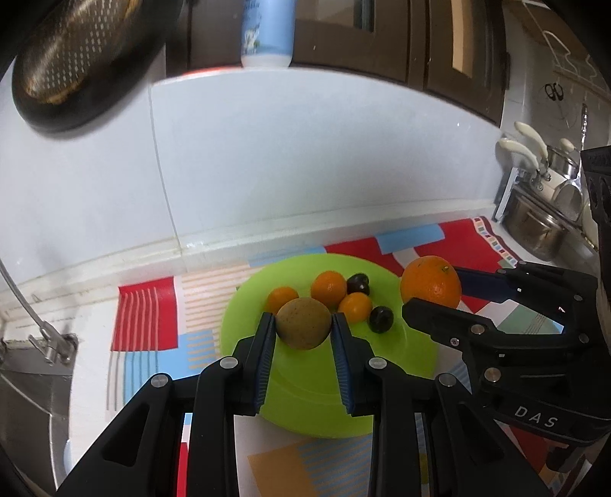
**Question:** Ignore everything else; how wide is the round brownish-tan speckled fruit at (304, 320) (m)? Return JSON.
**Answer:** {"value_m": 0.026}

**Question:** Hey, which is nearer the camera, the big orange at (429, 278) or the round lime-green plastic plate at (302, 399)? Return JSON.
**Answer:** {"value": "big orange"}

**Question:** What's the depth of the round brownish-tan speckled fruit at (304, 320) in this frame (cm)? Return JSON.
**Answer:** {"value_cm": 10.4}

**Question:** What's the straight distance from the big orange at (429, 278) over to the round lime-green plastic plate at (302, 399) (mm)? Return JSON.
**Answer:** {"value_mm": 138}

